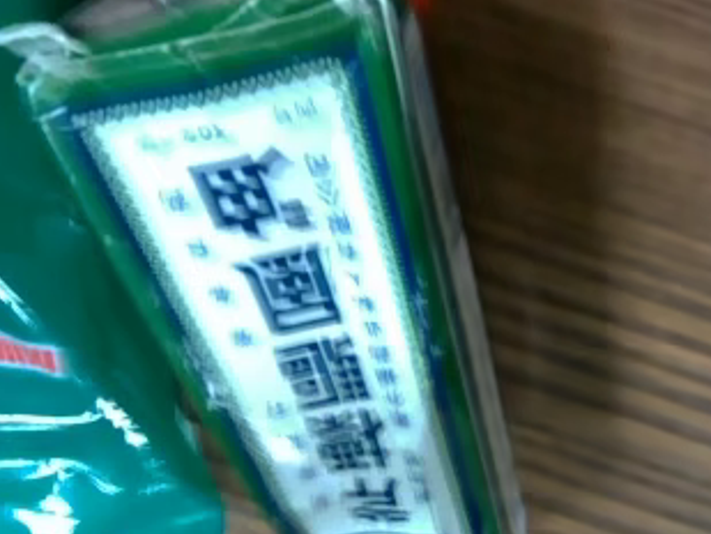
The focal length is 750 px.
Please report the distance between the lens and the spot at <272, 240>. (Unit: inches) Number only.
3.1
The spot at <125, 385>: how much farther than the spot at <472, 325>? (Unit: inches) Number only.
1.0
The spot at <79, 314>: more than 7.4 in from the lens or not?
nope
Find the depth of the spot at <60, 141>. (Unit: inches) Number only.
3.0
